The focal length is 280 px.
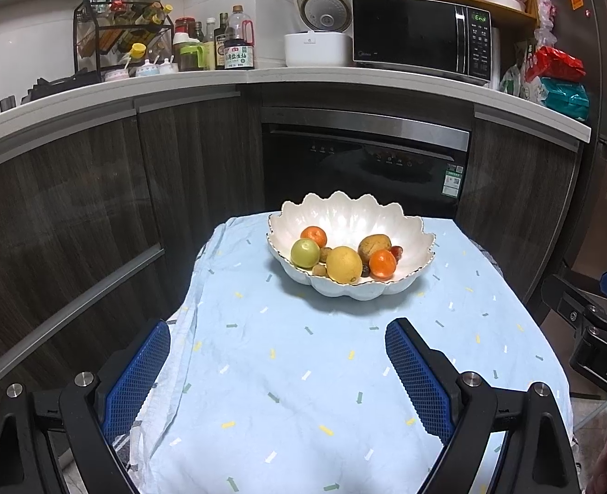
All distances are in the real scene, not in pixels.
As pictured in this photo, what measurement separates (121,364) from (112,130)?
531 millimetres

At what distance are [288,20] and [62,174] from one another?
107.2cm

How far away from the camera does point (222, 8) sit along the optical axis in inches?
29.50

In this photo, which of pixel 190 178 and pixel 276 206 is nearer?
pixel 190 178

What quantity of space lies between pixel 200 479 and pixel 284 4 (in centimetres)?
139.0

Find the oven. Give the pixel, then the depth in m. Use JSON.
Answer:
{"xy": [364, 164], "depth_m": 0.728}

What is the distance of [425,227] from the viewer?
604mm

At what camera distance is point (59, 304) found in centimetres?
39.1

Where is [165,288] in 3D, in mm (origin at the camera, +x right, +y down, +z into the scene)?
(-358, 110, 671)

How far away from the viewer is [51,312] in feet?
1.227

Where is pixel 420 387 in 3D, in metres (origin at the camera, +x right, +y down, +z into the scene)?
(0.040, 0.047, 0.081)

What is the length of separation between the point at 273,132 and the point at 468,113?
1.806 ft

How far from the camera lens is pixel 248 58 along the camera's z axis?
749 millimetres

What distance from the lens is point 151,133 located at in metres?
0.508

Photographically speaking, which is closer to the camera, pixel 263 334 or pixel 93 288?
pixel 263 334

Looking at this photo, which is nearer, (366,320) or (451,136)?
(366,320)

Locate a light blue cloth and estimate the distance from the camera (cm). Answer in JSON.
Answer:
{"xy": [281, 390], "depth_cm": 28.4}

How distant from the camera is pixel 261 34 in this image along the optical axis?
794 millimetres

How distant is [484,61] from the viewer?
571 millimetres
